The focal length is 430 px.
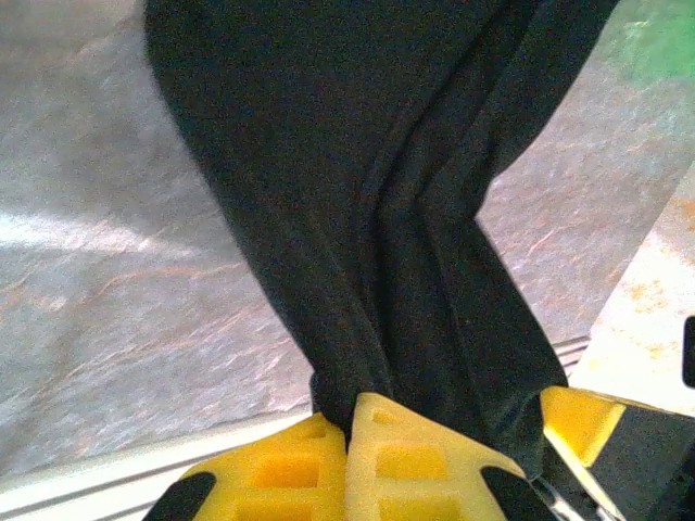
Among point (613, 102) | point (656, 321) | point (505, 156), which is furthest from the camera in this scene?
point (656, 321)

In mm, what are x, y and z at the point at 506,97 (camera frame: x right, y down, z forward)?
(104, -104, 269)

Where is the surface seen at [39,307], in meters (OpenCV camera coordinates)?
(-0.123, 0.019, 0.172)

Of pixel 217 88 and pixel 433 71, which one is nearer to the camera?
pixel 217 88

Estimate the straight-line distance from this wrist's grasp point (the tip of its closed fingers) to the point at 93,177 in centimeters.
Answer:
13.5

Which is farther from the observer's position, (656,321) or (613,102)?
(656,321)

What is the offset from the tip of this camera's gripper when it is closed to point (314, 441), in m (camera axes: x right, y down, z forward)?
(-0.006, -0.004, -0.020)

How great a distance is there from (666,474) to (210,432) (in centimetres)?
24.2

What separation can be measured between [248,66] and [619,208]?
0.498 m

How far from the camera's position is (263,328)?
0.252 meters

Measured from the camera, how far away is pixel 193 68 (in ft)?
0.527

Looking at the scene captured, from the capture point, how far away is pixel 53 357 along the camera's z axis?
18.6 cm

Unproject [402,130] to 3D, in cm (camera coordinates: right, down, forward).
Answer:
(3.2, -7.0, 23.0)

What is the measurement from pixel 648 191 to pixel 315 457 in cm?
62.2

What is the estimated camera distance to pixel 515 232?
0.378 meters

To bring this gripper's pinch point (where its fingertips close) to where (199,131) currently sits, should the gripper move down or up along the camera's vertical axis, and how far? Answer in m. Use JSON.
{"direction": "up", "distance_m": 0.087}

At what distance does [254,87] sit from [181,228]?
70 mm

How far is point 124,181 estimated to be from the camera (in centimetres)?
16.9

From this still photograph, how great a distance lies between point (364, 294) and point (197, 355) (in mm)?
99

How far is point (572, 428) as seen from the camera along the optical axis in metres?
0.206

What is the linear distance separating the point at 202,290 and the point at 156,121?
0.085m

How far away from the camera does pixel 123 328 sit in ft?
0.651

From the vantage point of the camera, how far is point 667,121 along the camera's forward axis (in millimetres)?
464

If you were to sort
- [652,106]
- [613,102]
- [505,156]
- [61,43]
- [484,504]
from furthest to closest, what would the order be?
[652,106] > [613,102] > [505,156] > [61,43] > [484,504]

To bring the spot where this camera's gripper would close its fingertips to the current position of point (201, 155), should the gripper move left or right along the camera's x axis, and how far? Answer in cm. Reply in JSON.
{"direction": "left", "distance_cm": 6.0}

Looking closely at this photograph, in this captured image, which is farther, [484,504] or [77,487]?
[77,487]

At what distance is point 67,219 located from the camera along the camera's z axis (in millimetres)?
163
